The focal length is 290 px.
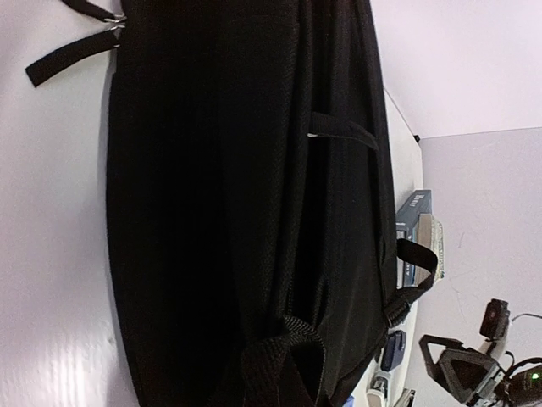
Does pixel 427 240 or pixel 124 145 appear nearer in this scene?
pixel 124 145

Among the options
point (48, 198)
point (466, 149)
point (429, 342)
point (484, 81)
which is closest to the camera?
point (48, 198)

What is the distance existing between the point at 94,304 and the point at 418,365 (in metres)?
0.84

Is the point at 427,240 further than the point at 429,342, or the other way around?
the point at 427,240

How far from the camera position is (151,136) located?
0.12 m

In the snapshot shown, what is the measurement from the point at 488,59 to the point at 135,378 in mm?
663

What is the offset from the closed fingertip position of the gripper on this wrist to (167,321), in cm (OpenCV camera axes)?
(-4.4, 0.4, 2.4)

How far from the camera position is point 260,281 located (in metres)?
0.08

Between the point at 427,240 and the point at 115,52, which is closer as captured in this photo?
the point at 115,52

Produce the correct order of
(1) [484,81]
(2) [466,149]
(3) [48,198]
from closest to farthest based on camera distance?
(3) [48,198] < (1) [484,81] < (2) [466,149]

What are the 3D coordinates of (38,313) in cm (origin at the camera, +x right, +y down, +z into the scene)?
(-9.9, 5.0, 9.3)

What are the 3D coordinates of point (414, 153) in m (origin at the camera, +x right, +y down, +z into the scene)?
(0.383, -0.115, 0.660)

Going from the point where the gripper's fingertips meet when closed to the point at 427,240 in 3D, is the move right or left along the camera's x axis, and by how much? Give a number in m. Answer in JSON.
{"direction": "right", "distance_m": 0.290}

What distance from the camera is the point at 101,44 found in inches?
4.45

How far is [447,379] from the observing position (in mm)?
252

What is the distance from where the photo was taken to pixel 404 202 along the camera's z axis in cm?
53.9

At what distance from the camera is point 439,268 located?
545 millimetres

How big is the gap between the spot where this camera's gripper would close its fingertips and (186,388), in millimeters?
64

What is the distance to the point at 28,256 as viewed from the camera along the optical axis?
3.66 inches

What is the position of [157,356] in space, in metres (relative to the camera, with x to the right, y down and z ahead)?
(-0.051, 0.077, 0.119)

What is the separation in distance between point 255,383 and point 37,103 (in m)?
0.14

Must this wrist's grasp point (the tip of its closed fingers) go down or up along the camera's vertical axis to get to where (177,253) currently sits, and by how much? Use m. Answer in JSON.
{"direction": "up", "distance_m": 0.029}

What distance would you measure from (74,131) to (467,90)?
0.70m

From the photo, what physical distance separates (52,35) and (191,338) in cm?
15.9

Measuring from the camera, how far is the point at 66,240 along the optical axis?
0.11 metres

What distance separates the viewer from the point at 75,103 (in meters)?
0.11
